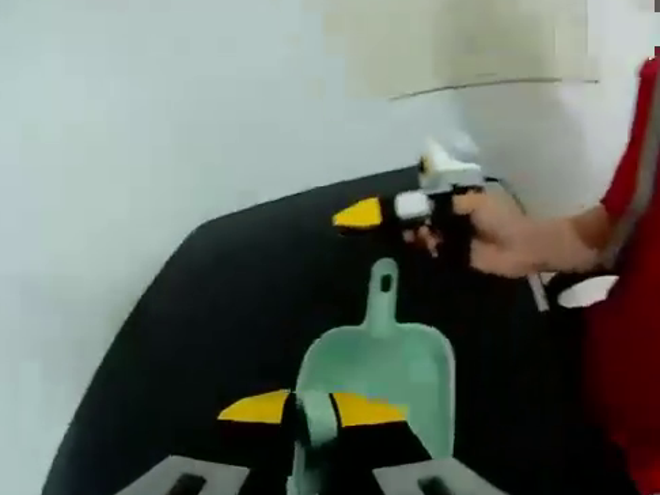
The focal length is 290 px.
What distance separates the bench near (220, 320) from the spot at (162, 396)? My estimate is 14.5 cm.
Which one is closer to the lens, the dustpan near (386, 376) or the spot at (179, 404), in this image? Looks like the dustpan near (386, 376).
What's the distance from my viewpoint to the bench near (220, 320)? Roughly 39.3 cm from the viewpoint.
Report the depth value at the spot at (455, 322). The camera is 26.9 cm from the spot at (455, 322).
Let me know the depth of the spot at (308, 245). 47.3 cm.
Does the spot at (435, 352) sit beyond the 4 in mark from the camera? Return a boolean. True
